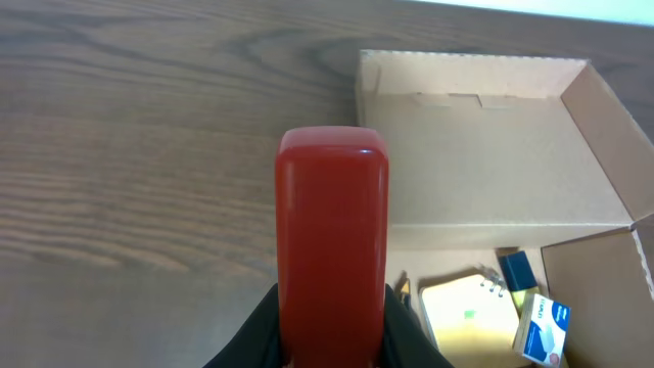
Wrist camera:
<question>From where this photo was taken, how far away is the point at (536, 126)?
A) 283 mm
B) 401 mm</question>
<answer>A)</answer>
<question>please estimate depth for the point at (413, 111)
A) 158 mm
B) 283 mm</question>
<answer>B)</answer>
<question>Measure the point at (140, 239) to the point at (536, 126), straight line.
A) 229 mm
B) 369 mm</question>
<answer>B)</answer>
